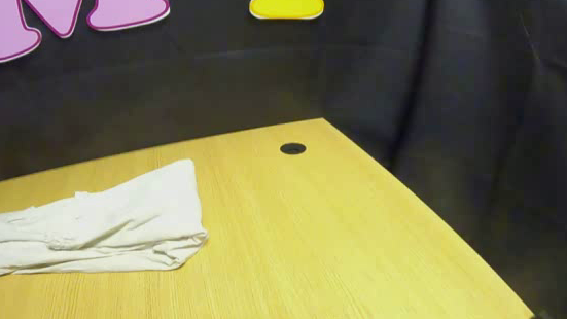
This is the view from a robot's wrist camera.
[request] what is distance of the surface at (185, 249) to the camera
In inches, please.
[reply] Its depth is about 17.1 inches.
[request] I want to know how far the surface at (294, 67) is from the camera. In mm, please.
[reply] 723 millimetres, roughly.
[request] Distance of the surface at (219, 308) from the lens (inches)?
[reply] 13.8 inches or so.
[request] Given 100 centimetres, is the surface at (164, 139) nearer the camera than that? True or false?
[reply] True
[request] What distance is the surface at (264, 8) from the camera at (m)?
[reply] Depth: 0.599 metres.
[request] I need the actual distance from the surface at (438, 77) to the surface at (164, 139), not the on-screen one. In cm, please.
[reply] ~69.1 centimetres
